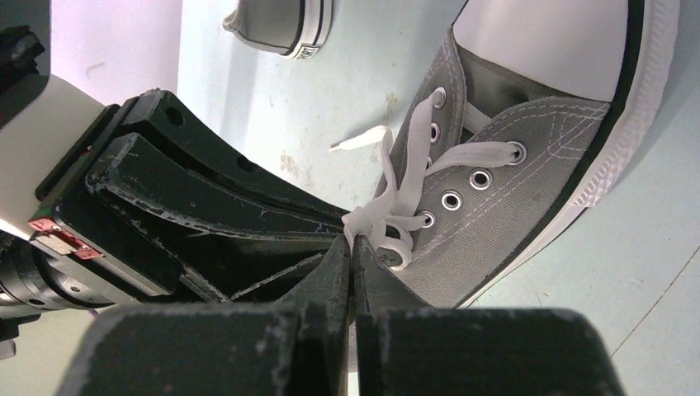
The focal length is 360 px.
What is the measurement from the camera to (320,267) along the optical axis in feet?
0.340

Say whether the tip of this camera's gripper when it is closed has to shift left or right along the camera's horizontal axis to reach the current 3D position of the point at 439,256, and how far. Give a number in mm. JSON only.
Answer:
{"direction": "right", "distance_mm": 41}

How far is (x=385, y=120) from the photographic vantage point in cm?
24.2

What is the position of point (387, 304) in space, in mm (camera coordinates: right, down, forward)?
(7, 23, 77)

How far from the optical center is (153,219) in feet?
0.399

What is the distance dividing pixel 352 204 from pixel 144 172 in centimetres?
17.8

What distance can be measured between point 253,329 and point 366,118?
9.25 inches

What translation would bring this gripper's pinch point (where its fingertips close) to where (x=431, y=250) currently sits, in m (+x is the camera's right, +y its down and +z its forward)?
(0.037, 0.006, 0.016)

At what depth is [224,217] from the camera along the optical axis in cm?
13.0

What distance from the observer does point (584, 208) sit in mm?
142

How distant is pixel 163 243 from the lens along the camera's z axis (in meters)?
0.124

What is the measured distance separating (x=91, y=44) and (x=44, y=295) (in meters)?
0.568

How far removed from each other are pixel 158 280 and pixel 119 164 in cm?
4.3

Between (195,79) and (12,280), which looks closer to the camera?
(12,280)

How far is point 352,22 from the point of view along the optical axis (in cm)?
25.8

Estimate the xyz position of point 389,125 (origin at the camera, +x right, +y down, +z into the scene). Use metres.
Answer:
(0.024, -0.049, 0.239)

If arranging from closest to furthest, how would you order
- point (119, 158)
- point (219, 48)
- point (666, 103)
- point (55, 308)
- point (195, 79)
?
point (119, 158), point (666, 103), point (55, 308), point (219, 48), point (195, 79)

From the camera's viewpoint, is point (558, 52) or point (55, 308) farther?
point (55, 308)

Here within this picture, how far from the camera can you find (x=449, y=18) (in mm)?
197

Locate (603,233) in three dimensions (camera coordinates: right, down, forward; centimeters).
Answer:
(10.7, 1.5, 15.0)

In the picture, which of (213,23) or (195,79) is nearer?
(213,23)

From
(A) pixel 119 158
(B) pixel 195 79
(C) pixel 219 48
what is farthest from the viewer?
(B) pixel 195 79

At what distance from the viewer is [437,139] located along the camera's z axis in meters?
0.151

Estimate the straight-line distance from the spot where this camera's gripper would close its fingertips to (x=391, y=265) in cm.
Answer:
3.1

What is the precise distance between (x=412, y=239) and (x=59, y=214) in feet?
0.427

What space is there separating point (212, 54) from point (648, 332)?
1.709 feet

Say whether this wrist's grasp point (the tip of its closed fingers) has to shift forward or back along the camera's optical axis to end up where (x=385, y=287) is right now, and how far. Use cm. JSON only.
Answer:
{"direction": "back", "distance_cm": 6.1}
